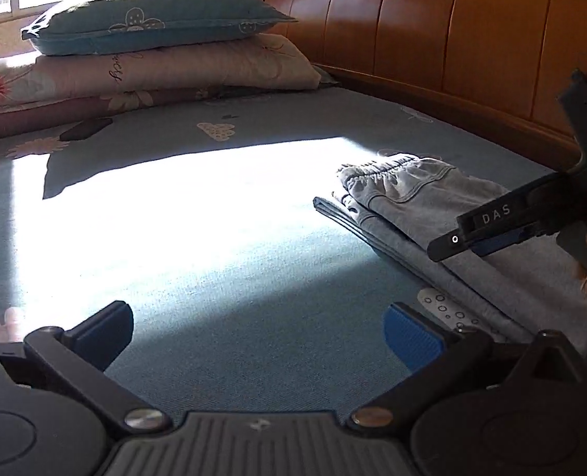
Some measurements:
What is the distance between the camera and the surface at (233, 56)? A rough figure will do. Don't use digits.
Ninety-three centimetres
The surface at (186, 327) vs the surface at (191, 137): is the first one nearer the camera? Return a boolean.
True
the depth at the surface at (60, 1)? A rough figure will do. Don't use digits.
One hundred eighty-two centimetres
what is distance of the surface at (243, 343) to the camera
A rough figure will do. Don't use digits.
Twenty-eight centimetres
